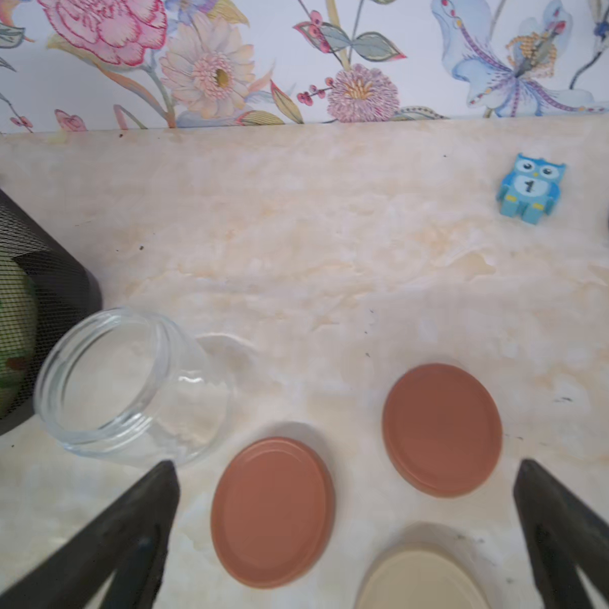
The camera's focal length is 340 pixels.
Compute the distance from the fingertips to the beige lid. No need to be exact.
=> 6 inches
